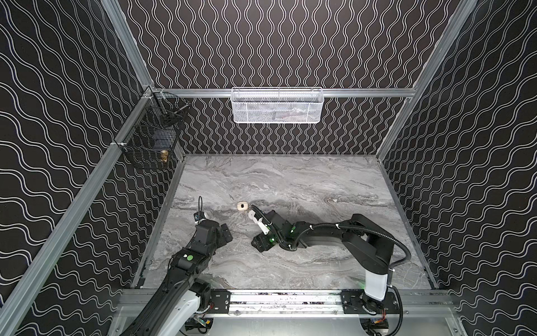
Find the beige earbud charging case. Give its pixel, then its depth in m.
(241, 206), 0.992 m
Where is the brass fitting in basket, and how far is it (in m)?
(164, 153), 0.833 m
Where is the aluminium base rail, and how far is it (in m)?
(243, 303), 0.772 m
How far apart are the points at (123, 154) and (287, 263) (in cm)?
73.5
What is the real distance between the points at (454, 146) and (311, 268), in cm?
69.1
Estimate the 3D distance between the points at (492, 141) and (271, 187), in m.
1.130
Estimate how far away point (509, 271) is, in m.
0.574
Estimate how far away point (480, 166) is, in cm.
64.0
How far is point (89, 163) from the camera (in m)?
0.626
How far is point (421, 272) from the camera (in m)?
0.831
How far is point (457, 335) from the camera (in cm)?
70.9
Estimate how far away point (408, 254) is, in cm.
45.0
